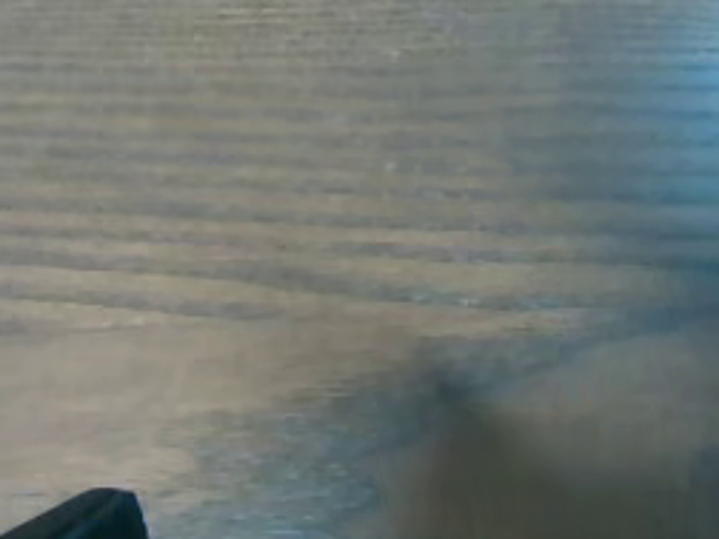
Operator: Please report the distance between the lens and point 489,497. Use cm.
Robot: 17.5 centimetres
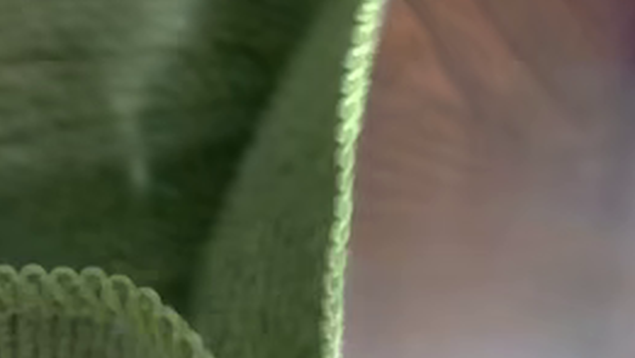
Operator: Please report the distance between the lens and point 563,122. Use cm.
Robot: 31.5 centimetres
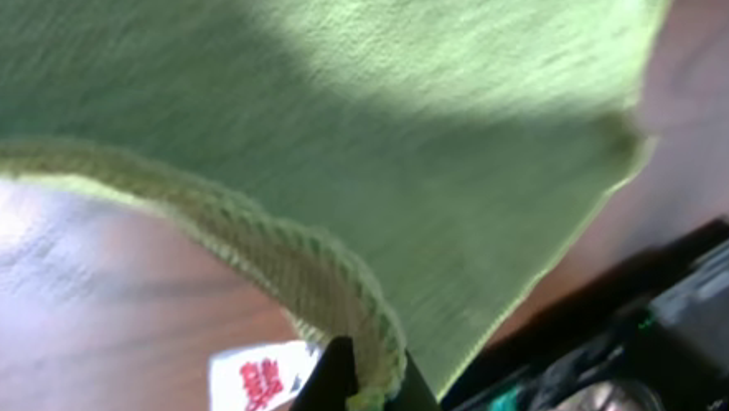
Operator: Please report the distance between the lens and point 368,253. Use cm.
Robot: 18.4 centimetres
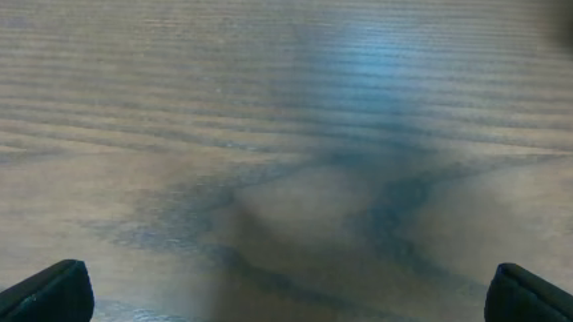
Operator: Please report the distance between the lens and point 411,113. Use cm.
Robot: 21.4 centimetres
